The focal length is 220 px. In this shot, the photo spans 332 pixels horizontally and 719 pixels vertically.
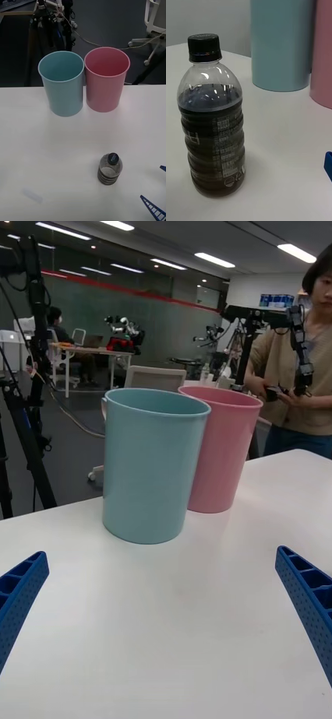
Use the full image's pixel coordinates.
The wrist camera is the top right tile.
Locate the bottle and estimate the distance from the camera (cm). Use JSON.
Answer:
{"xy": [213, 119], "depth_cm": 21.5}

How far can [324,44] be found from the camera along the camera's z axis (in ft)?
1.36

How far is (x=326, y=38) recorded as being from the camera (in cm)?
40.6

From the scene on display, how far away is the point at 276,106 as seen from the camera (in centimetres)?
46.7

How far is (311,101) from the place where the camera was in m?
0.48

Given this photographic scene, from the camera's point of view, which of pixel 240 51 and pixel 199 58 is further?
pixel 240 51

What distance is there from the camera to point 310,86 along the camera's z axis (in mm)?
511

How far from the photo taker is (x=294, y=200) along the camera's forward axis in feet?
0.86

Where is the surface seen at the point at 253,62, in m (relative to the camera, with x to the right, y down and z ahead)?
(0.010, -0.120, 0.545)

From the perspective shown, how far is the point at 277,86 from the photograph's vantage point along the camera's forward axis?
20.62 inches

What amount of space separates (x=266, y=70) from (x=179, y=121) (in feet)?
0.75

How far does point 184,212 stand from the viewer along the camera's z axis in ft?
0.82

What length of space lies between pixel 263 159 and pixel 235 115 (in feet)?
0.40

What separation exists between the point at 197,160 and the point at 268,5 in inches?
13.56

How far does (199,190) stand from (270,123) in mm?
185

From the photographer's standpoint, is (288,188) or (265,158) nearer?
(288,188)

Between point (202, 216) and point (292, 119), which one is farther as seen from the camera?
point (292, 119)

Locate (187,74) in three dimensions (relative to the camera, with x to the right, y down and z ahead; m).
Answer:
(-0.061, -0.036, 0.217)
